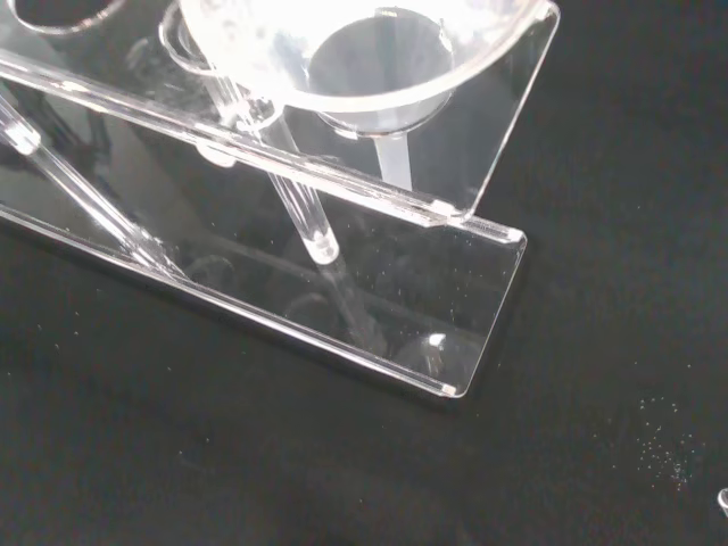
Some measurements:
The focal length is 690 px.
[request] the depth at pixel (188, 396)?
[reply] The depth is 368 millimeters.
[request] distance from pixel (171, 262) to pixel (687, 85)?
[reply] Around 308 millimeters.
[request] Need depth of pixel (98, 280) from the camera.
[reply] About 403 millimeters.
[request] What's the distance to pixel (687, 85) from the camera position?
[reply] Its depth is about 393 millimeters.
[request] Given 800 millimeters, is pixel (571, 345) nearer the camera than that?
[reply] Yep
